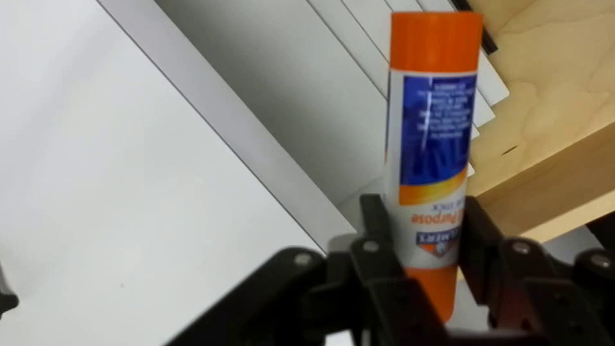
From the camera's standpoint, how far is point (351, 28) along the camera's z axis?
330mm

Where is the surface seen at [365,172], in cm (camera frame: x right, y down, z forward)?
(4.7, 0.0, 37.4)

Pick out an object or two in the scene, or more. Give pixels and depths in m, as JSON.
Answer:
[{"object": "glue stick", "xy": [432, 134], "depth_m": 0.130}]

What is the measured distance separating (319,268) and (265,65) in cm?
26.2

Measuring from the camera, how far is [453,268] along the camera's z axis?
148mm

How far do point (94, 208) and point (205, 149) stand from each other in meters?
0.099

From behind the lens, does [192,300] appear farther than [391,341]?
Yes

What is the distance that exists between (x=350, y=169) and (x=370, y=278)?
27.1 cm

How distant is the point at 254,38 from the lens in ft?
1.141

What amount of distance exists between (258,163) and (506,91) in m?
0.189

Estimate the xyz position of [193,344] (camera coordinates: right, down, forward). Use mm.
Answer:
(-22, 33, 91)

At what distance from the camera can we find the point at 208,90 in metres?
0.259

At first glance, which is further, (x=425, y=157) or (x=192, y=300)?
(x=192, y=300)

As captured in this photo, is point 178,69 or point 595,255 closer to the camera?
point 595,255

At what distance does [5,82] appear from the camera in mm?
274

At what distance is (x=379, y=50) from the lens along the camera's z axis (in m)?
0.334

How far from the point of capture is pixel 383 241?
130mm

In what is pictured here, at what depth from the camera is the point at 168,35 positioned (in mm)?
258
